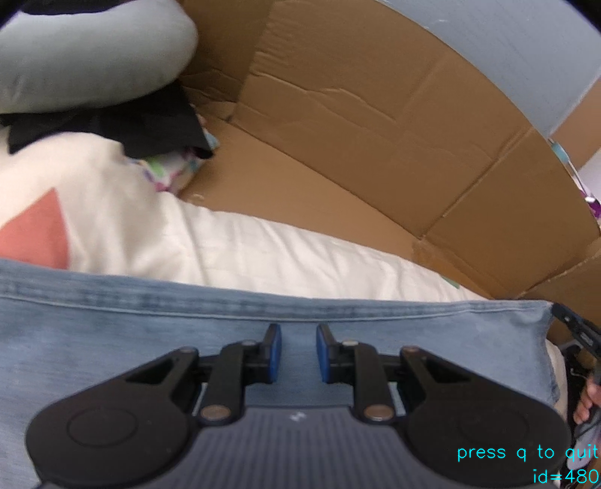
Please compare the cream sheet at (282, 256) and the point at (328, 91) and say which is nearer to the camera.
the cream sheet at (282, 256)
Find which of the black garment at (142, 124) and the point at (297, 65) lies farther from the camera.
the point at (297, 65)
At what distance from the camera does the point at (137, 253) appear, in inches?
about 5.7 inches
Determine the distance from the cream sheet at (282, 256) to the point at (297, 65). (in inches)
about 7.9 inches
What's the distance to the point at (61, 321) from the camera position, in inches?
about 3.9 inches
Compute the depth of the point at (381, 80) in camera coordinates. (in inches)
about 8.4 inches
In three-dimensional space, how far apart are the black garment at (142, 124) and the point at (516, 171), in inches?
about 14.5 inches
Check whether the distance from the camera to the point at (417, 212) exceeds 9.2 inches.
yes
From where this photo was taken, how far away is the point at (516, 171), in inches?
about 8.7 inches
